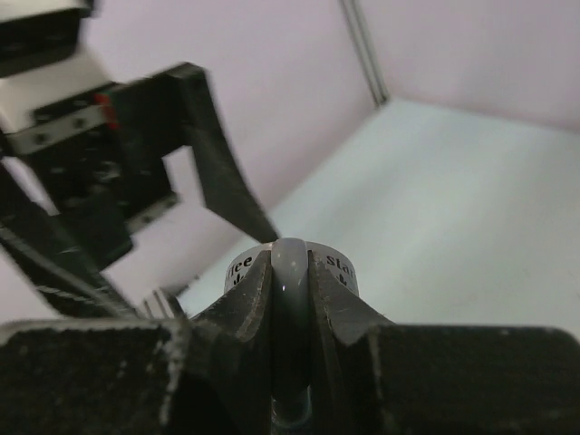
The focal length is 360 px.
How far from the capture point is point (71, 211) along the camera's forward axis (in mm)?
192

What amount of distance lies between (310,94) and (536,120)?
0.453 m

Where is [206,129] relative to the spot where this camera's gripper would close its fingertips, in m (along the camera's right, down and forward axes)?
(-0.052, -0.072, 0.066)

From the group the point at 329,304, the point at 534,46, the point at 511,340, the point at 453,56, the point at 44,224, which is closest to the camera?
the point at 511,340

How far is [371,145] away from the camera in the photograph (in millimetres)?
795

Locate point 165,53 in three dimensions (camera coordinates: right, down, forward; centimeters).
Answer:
(-22.8, -29.6, 62.3)

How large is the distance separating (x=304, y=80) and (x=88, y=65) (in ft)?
2.156

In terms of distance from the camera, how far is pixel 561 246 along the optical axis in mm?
478

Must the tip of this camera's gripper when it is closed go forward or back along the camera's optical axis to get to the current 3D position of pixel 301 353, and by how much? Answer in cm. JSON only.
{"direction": "back", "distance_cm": 4.0}

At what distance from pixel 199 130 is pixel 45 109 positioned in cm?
7.8

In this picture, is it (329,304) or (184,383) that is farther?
(329,304)

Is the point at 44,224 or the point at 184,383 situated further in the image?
the point at 44,224

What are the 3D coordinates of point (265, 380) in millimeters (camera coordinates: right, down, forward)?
(-7, 40, 87)

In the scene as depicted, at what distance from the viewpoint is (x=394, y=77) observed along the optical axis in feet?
2.730

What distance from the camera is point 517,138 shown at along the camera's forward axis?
62.2cm

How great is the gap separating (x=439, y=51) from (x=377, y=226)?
364 mm

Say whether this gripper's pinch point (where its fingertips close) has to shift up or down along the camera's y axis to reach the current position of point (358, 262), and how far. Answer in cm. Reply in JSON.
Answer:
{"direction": "down", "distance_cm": 5.6}

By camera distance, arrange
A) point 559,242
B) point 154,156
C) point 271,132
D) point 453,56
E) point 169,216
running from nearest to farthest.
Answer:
1. point 154,156
2. point 559,242
3. point 453,56
4. point 169,216
5. point 271,132

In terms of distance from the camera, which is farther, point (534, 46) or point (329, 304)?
point (534, 46)

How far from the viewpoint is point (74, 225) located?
19.7 centimetres

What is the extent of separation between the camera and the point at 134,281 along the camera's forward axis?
775 mm

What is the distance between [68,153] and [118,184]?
0.035 meters

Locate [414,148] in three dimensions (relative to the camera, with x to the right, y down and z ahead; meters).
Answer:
(0.247, -0.147, 0.726)

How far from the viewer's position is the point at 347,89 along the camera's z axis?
868 millimetres

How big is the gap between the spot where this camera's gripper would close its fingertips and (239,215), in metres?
0.096

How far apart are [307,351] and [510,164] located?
62.2 centimetres

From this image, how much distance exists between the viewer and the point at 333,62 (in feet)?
2.669
